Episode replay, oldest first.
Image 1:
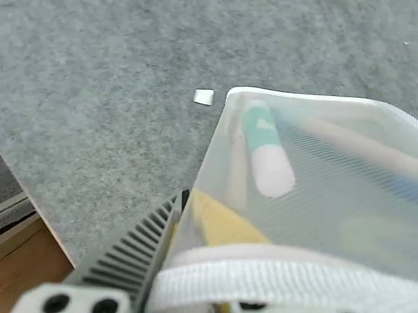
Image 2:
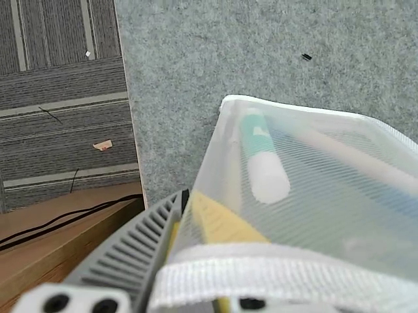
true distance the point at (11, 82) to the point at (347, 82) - 119 cm.
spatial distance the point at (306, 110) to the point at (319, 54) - 5 cm.
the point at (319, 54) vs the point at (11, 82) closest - The point at (319, 54).
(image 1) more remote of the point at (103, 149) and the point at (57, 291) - The point at (103, 149).
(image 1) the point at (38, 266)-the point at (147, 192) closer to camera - The point at (147, 192).
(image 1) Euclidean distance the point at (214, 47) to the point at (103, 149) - 12 cm.
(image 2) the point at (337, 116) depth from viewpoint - 23 cm.
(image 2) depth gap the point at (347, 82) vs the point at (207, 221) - 16 cm.
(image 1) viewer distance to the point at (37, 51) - 24 cm.
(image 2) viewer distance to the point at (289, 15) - 24 cm.
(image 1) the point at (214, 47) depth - 24 cm.
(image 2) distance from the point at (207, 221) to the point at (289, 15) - 21 cm.
